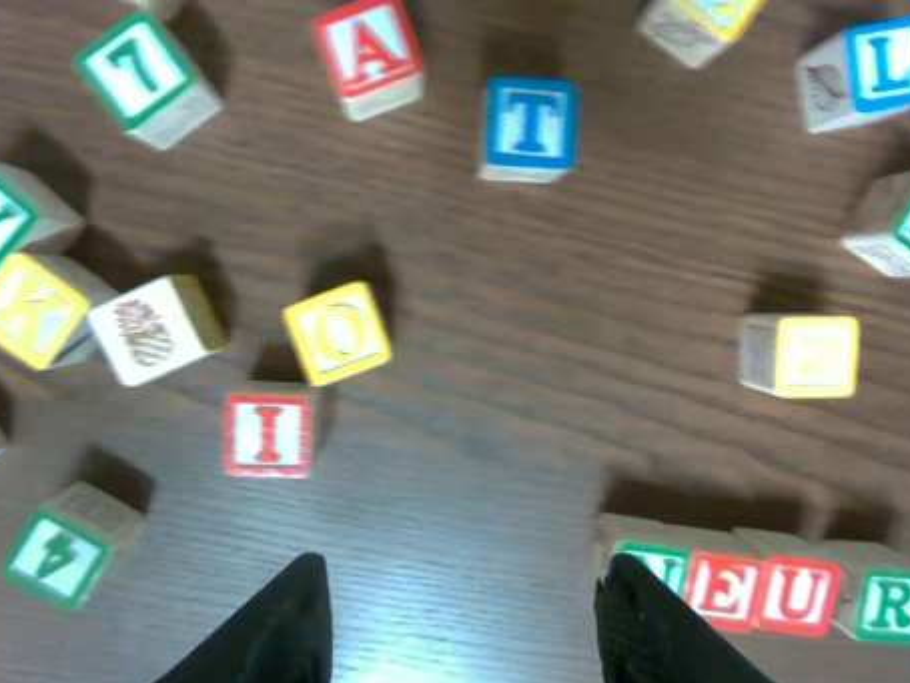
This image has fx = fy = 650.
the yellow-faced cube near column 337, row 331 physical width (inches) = 1.2
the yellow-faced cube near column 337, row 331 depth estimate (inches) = 9.0
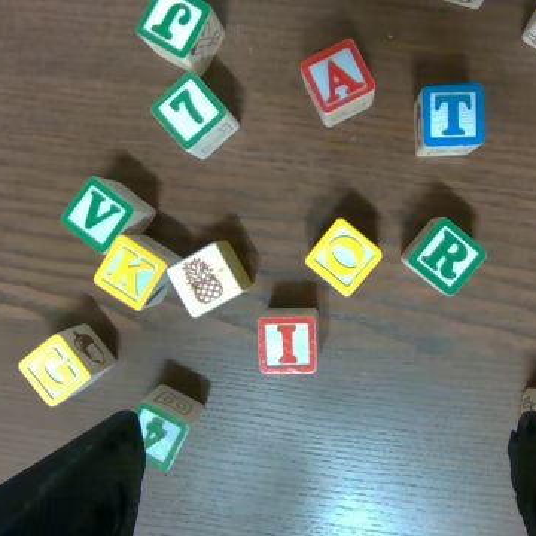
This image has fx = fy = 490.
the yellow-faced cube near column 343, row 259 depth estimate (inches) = 9.7
